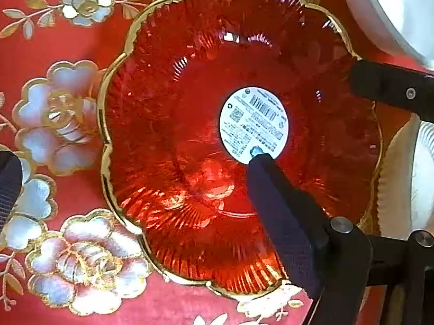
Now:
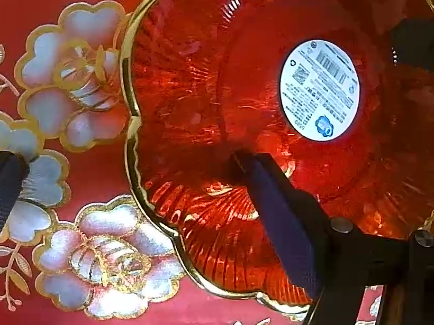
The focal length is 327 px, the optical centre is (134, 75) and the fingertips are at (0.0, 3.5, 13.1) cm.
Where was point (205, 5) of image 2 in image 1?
[160, 63]
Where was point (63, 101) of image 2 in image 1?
[51, 137]
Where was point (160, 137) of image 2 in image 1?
[127, 161]
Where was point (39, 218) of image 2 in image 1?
[32, 229]
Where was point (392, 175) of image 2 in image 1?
[322, 193]
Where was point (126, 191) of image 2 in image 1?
[100, 205]
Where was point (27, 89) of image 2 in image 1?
[22, 127]
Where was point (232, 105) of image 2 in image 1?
[181, 139]
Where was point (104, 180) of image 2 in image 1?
[83, 198]
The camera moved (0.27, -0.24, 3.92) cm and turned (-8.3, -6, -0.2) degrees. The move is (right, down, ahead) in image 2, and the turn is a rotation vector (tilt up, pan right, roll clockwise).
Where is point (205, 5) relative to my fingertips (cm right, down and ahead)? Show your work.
Same point in image 1: (160, 63)
Lens distortion: too large to triangulate
Depth by eye ≈ 11.5 cm
Right of the camera = (x - centre x) × depth / focal length = (205 - 134) × 11.5 / 327 = 2.5 cm
Down from the camera = (y - centre y) × depth / focal length = (5 - 75) × 11.5 / 327 = -2.5 cm
From the fingertips = (right, down, depth) - fingertips = (2.5, -2.5, 11.5) - (0.0, 3.5, 13.1) = (2.5, -6.0, -1.6) cm
Between the fingers? no
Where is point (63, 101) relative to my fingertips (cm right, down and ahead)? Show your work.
Same point in image 1: (51, 137)
Lens distortion: too large to triangulate
Depth by eye ≈ 12.1 cm
Right of the camera = (x - centre x) × depth / focal length = (63 - 134) × 12.1 / 327 = -2.6 cm
Down from the camera = (y - centre y) × depth / focal length = (101 - 75) × 12.1 / 327 = 1.0 cm
From the fingertips = (right, down, depth) - fingertips = (-2.6, 1.0, 12.1) - (0.0, 3.5, 13.1) = (-2.6, -2.5, -1.0) cm
Between the fingers? no
